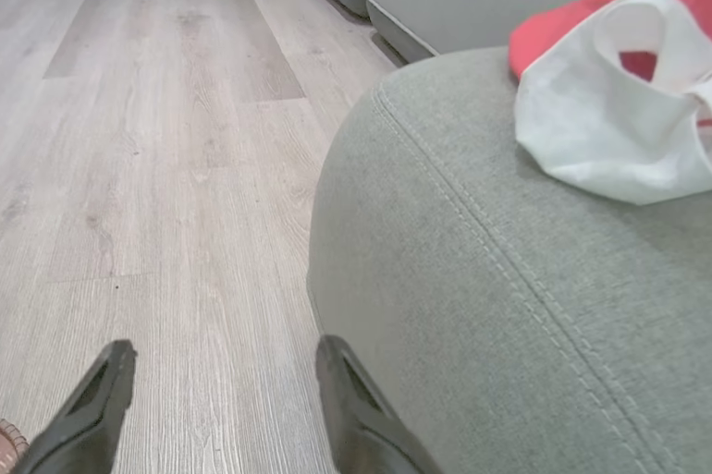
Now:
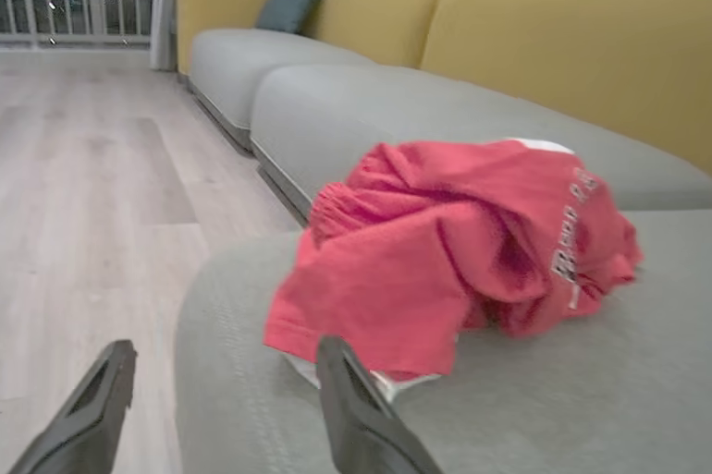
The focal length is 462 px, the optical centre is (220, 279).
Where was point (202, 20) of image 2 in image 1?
out of view
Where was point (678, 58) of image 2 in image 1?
out of view
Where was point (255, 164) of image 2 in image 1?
[368, 30]
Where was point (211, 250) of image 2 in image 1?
[322, 125]
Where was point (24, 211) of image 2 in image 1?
[119, 92]
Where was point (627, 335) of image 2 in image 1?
out of view
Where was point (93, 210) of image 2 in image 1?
[190, 88]
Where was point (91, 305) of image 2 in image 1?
[197, 183]
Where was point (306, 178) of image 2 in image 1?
[440, 34]
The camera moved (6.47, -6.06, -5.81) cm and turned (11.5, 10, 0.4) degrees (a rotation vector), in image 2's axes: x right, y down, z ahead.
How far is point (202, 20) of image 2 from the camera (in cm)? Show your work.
Same point in image 1: out of view, so can't triangulate
Estimated depth ≈ 283.3 cm
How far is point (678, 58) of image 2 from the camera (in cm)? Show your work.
Same point in image 1: out of view, so can't triangulate
Estimated depth ≈ 94.1 cm
